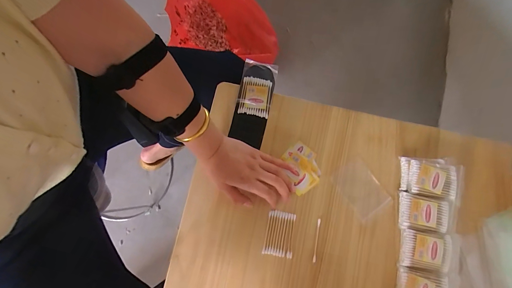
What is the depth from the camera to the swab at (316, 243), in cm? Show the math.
Edges: (319, 218), (313, 263)
Actual size across the view ≈ 7.6 cm
Apparent size = √((319 - 313)² + (263 - 218)²) = 45 px
Focal length ≈ 260 px
Depth = focal length · actual size / apparent size = 260 · 7.6 / 45 = 43.9 cm
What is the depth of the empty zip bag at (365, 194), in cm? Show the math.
Edges: (341, 166), (378, 213)
Actual size across the view ≈ 10.7 cm
Apparent size = √((378 - 341)² + (213 - 166)²) = 60 px
Depth = focal length · actual size / apparent size = 260 · 10.7 / 60 = 46.4 cm
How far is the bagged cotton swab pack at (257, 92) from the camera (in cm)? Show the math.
Edges: (262, 63), (251, 115)
Actual size across the view ≈ 10.0 cm
Apparent size = √((262 - 251)² + (115 - 63)²) = 53 px
Depth = focal length · actual size / apparent size = 260 · 10.0 / 53 = 49.1 cm
